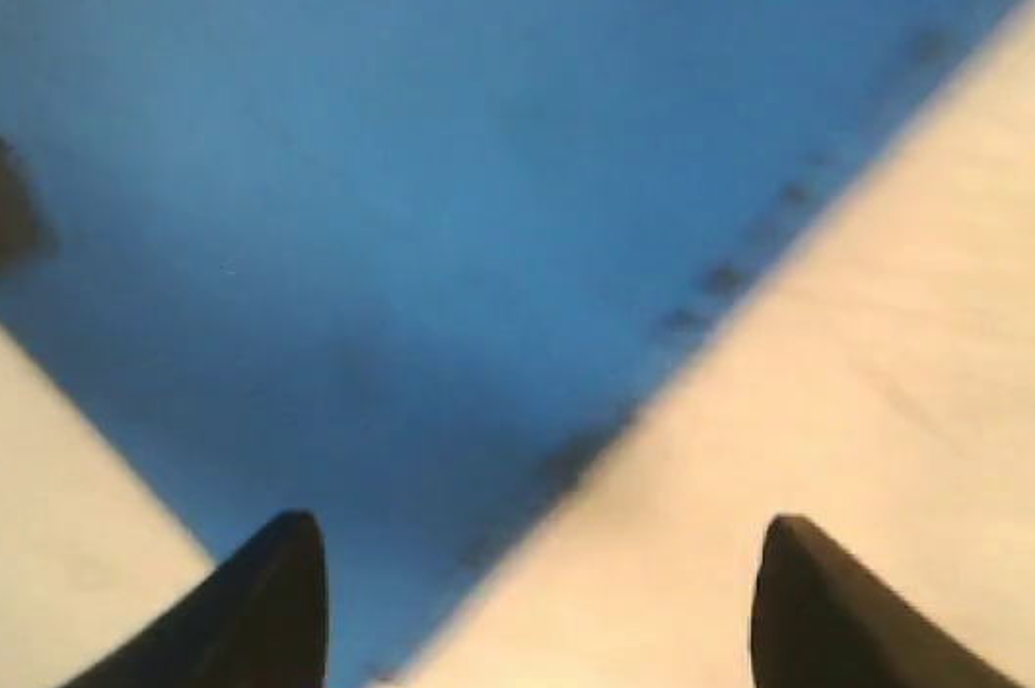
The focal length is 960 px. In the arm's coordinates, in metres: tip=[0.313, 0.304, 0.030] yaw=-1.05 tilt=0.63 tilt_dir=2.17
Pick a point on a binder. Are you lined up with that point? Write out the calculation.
Binder: at (314, 193)
Going straight down, the gripper lands at: (656, 479)
Gap right in the picture ≈ -0.071 m
Gap up in the picture ≈ 0.031 m
Picture right, in the arm's axes = (cos(yaw), sin(yaw)) = (cos(-1.05), sin(-1.05)) = (0.498, -0.867)
Picture up, in the arm's axes = (-sin(yaw), cos(yaw)) = (0.867, 0.498)
Move = gap right × picture right + gap up × picture up = -0.071 × (0.498, -0.867) + 0.031 × (0.867, 0.498) = (-0.008, 0.077) m
Goal = tip + move = (0.313, 0.304) + (-0.008, 0.077) = (0.305, 0.381) m
Length of the move = √((-0.008)² + 0.077²) = 0.077 m
Lined up (within 0.02 m)? 0.077 ≥ 0.02, so no
